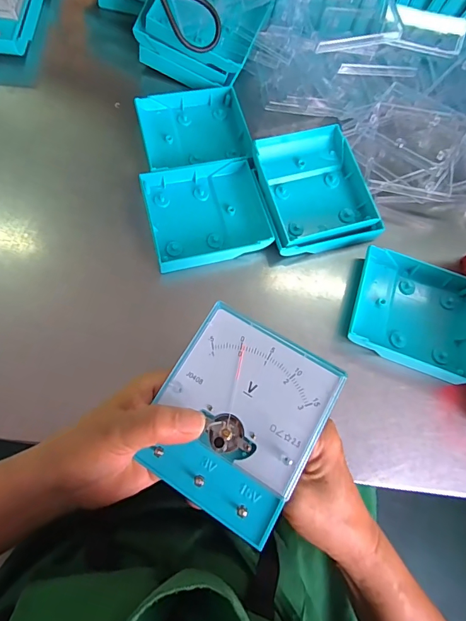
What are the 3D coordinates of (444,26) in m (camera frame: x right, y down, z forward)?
(0.239, -0.324, 0.424)

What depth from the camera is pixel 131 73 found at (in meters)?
0.46

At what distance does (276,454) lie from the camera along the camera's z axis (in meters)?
0.25

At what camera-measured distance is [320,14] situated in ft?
1.42

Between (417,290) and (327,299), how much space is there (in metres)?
0.09

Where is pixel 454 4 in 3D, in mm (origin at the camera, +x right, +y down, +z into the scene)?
(258, -358, 433)

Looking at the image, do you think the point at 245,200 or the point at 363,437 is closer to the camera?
the point at 363,437

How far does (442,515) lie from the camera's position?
112.7 cm

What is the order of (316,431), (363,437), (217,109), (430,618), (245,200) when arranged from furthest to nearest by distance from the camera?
(217,109) > (245,200) > (363,437) > (430,618) > (316,431)

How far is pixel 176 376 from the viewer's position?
0.858 feet

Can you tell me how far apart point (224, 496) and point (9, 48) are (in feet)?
1.64

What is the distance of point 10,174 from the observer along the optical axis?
389 millimetres

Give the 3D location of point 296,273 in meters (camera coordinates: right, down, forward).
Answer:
(0.063, -0.039, 0.398)

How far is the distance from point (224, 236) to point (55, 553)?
357 mm

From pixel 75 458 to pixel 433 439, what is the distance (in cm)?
29.9

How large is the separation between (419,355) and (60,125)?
0.44 m

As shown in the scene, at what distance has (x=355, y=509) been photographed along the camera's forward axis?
0.28 metres

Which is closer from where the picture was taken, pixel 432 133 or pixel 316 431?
pixel 316 431

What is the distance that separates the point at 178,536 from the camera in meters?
0.40

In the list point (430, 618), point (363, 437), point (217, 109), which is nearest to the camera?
point (430, 618)

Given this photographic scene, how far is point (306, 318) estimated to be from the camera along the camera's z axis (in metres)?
0.39

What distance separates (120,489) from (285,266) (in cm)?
24.5
